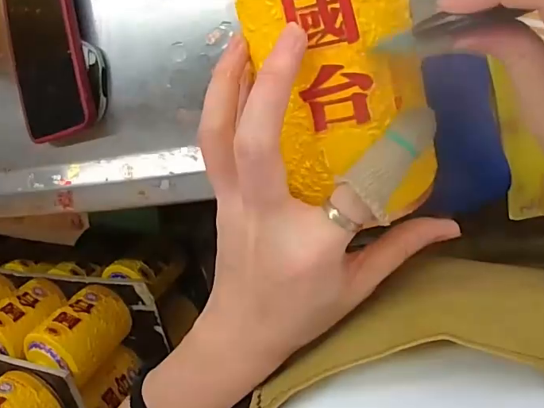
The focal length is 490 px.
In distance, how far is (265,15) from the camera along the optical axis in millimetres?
206

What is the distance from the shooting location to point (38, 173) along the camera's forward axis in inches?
16.87

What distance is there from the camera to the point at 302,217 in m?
0.213

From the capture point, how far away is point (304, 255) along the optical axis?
21.7cm

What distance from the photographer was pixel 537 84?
0.586 feet

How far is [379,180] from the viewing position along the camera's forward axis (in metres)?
0.201

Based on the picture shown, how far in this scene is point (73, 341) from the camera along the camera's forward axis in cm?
55.4

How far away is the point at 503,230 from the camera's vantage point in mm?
396

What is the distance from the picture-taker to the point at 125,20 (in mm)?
365
